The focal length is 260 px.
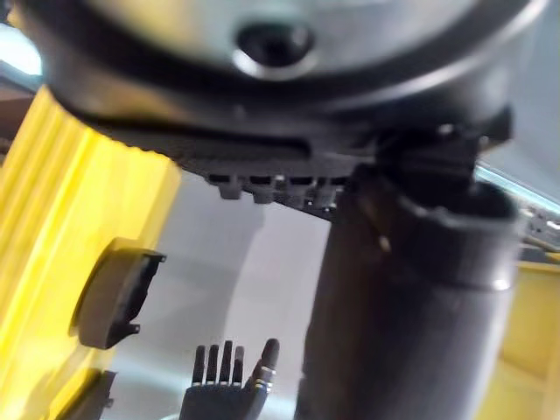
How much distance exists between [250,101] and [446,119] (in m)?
0.04

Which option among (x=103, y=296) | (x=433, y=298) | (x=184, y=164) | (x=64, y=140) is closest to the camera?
(x=433, y=298)

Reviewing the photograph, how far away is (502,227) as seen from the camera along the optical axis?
0.128 feet

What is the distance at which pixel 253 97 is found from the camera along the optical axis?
0.05 metres

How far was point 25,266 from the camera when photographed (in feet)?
0.70

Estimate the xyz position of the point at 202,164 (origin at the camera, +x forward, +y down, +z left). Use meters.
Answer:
(0.068, -0.016, 0.023)

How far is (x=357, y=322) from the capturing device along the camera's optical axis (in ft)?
0.15

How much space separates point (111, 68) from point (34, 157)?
0.753ft

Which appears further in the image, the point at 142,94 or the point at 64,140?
the point at 64,140

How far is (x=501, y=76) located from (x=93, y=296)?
410mm

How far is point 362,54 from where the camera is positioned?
42 millimetres

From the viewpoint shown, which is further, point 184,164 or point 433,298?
point 184,164

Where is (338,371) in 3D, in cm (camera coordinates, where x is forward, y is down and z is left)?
(5.0, 2.8, -0.9)

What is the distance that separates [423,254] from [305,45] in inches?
1.48

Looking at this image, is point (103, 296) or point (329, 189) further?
point (103, 296)

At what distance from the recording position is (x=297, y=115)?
0.05 meters

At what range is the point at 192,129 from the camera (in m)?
0.05

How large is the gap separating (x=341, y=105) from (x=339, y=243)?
0.03m

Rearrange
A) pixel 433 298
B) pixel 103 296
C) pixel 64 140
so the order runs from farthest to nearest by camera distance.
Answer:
pixel 103 296 → pixel 64 140 → pixel 433 298

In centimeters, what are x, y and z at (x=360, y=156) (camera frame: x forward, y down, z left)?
(5.8, -1.5, -1.6)

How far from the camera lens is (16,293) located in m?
0.21

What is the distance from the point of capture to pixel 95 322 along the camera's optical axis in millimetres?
319
